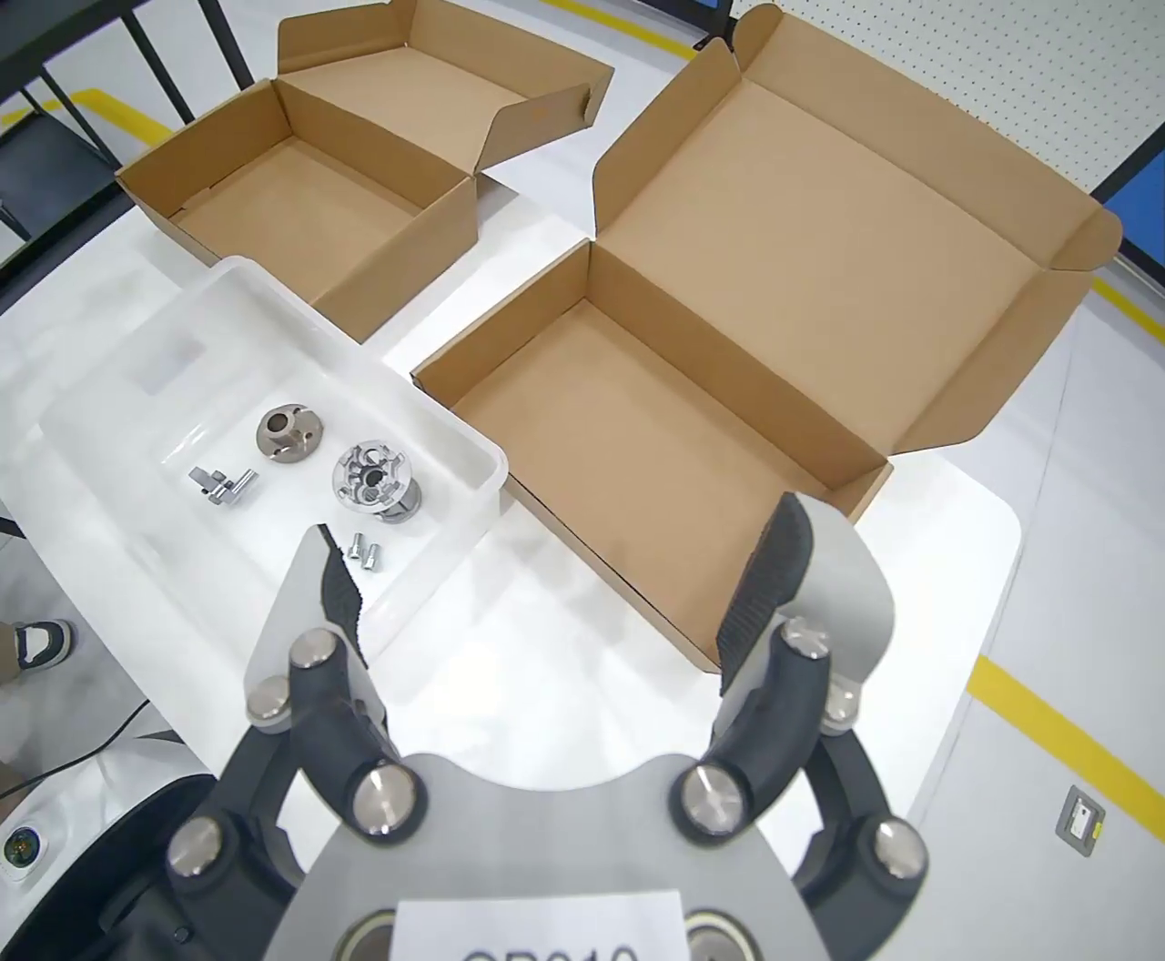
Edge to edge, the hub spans 5.4 cm.
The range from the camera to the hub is 37.2 cm.
